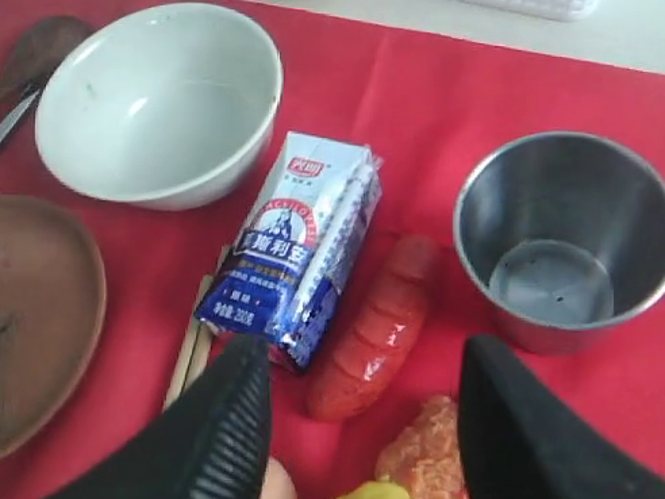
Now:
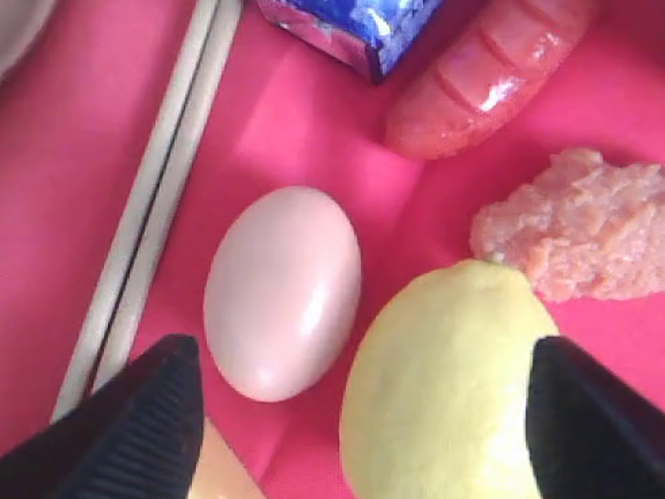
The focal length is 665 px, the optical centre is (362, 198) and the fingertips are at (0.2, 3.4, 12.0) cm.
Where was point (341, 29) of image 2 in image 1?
[261, 340]
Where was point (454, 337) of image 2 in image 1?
out of view
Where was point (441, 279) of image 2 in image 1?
out of view
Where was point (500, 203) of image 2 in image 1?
[392, 442]
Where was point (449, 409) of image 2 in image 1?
out of view
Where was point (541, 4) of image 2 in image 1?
[387, 307]
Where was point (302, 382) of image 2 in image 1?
out of view
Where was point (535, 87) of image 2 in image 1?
[399, 359]
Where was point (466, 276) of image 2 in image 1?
[360, 492]
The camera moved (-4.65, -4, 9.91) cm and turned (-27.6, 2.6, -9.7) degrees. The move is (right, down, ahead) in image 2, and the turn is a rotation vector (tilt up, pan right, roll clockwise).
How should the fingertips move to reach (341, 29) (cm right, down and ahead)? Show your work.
Match in image 1: (261, 340)
Lens distortion: small
Corrected for the turn = (261, 340) rotated by (27.6, -2.6, 9.7) degrees = (232, -8)
Shift in x = 232 - 341 = -109 px
Pixels from centre = 232 - 362 = -130 px
Depth = (focal length · move right - pixels from centre · move ahead) / shift = (665 · (-4.65) - (-130) · 9.91) / (-109) = (-3092.25 - (-1288.3)) / (-109) = -1803.95 / (-109) = 16.6 cm
Right of the camera = (x - centre x) · depth / focal length = (341 - 362) · 16.6 / 665 = -0.5 cm
Down from the camera = (y - centre y) · depth / focal length = (29 - 198) · 16.6 / 665 = -4.2 cm
From the fingertips = (right, down, depth) - fingertips = (-0.5, -4.2, 16.6) - (0.2, 3.4, 12.0) = (-0.7, -7.6, 4.6) cm
Would closing now pinch that exact spot? no
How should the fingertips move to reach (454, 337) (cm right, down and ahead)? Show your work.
Match in image 1: out of view, so can't triangulate
Depth ≈ 15.6 cm
Right of the camera = (x - centre x) · depth / focal length = (454 - 362) · 15.6 / 665 = 2.2 cm
Down from the camera = (y - centre y) · depth / focal length = (337 - 198) · 15.6 / 665 = 3.3 cm
From the fingertips = (right, down, depth) - fingertips = (2.2, 3.3, 15.6) - (0.2, 3.4, 12.0) = (2.0, -0.1, 3.6) cm
Would closing now pinch that exact spot? no
